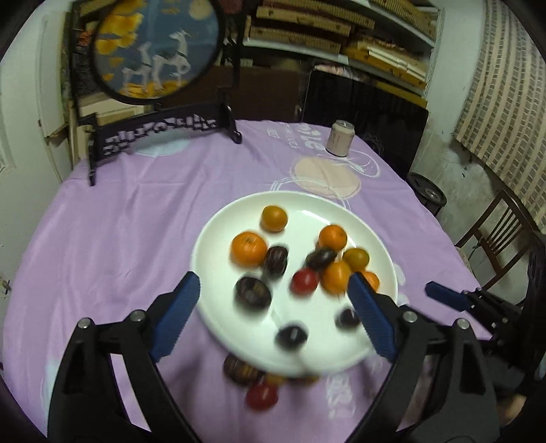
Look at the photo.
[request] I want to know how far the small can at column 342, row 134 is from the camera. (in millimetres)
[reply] Somewhere near 498mm.
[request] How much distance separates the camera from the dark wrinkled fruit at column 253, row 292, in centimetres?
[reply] Roughly 19.6cm from the viewpoint.
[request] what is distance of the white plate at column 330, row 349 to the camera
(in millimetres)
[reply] It's about 187mm away.
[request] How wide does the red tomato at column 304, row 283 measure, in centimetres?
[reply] Roughly 2.9cm.
